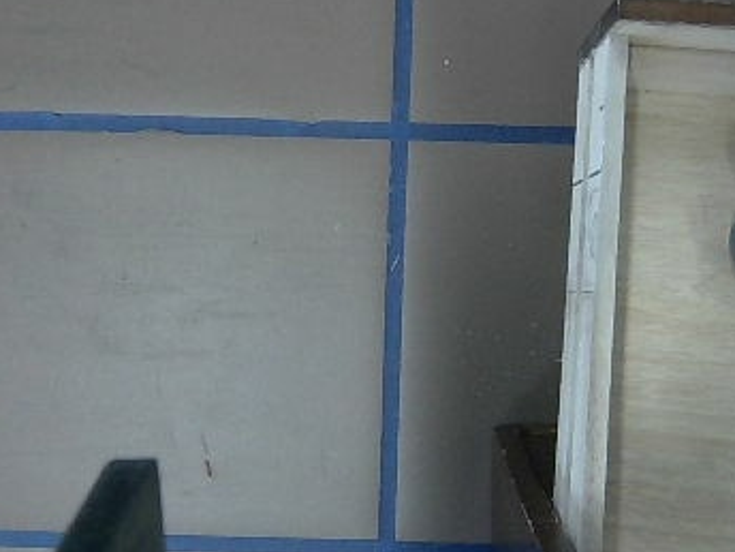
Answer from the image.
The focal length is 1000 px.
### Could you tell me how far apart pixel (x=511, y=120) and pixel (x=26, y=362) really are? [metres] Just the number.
0.301

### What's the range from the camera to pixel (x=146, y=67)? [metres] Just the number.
0.544

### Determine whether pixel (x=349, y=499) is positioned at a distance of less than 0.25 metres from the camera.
No

